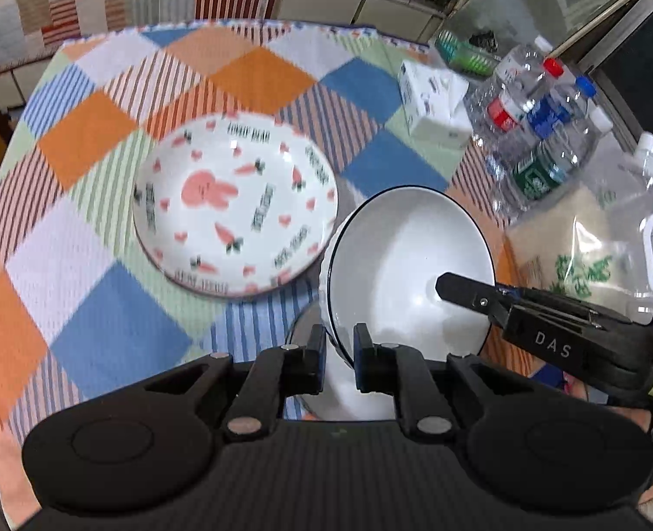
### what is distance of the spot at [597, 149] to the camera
29.1 cm.

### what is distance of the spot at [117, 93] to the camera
33.6 cm.

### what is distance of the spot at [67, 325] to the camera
24.3 cm.

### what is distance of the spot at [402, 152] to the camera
42.4 cm.

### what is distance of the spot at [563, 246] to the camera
30.2 cm.

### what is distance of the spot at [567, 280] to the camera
29.4 cm.

